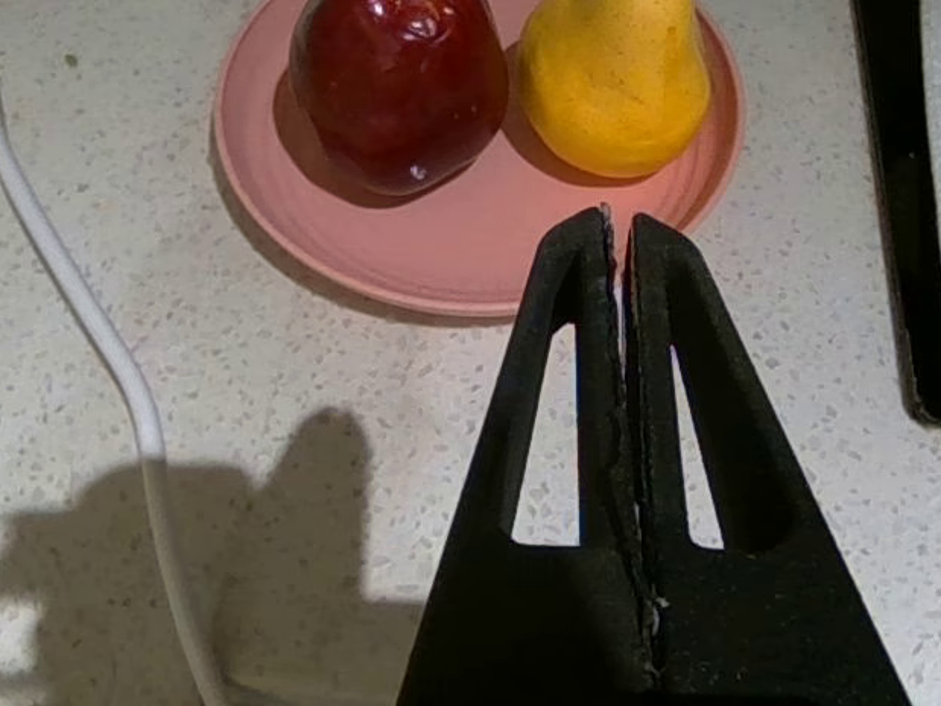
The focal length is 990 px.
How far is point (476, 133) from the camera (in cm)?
34.6
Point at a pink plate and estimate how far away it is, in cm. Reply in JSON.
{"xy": [429, 251], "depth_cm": 36.3}
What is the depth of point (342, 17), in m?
0.313
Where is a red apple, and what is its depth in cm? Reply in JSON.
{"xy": [396, 41], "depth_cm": 31.2}
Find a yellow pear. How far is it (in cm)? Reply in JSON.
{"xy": [611, 41], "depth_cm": 33.0}
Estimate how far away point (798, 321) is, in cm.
36.0
